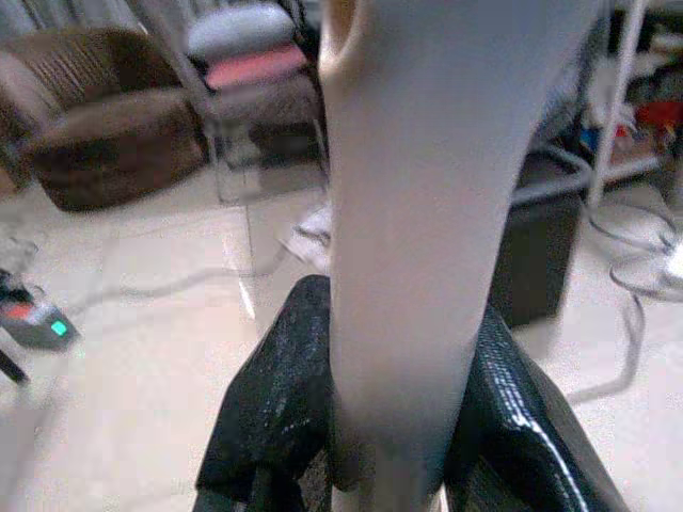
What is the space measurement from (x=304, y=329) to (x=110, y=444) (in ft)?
3.266

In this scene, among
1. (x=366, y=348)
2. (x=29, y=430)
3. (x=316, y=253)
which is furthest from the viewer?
(x=316, y=253)

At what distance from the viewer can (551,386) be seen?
6.1 centimetres

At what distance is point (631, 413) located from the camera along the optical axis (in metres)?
0.765

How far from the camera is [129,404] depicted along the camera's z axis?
926 millimetres

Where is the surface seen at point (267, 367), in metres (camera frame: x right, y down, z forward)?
(-0.011, 0.015, 0.060)

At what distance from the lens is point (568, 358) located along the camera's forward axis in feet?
2.823

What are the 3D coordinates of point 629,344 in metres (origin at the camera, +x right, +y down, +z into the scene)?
(0.571, 0.176, 0.866)

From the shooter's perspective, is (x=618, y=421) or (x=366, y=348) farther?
(x=618, y=421)

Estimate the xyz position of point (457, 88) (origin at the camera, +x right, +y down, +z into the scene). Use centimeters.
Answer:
(1.2, -1.8, 4.5)

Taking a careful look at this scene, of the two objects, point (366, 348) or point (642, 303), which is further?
point (642, 303)

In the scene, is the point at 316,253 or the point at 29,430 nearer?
the point at 29,430

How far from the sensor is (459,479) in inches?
2.42

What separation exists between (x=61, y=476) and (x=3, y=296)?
2.410 feet

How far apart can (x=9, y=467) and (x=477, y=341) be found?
3.707ft

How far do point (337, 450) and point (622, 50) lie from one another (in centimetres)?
124.0

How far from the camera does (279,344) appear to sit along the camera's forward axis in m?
0.063

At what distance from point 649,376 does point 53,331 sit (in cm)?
133.4

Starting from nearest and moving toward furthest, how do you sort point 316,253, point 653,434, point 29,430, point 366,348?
point 366,348, point 653,434, point 29,430, point 316,253

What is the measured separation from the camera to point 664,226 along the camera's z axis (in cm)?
111.0

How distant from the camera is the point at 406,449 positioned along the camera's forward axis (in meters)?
0.061

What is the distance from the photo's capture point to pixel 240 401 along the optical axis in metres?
0.058

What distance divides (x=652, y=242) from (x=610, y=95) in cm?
38.0
